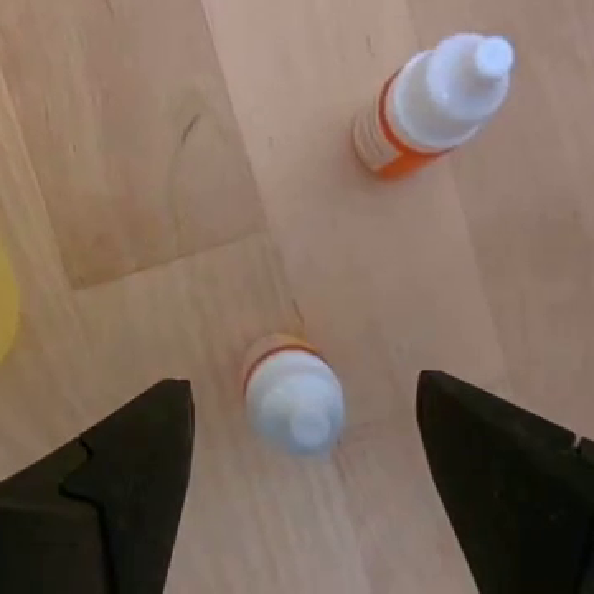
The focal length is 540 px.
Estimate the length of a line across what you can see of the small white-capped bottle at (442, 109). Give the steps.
Actual size ≈ 1.7 cm
Endpoints: (403, 66), (470, 139)
Size in pixels = √((470 - 403)² + (139 - 66)²) = 99 px
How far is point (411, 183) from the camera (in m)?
0.126
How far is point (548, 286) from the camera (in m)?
0.129
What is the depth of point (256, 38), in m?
0.122
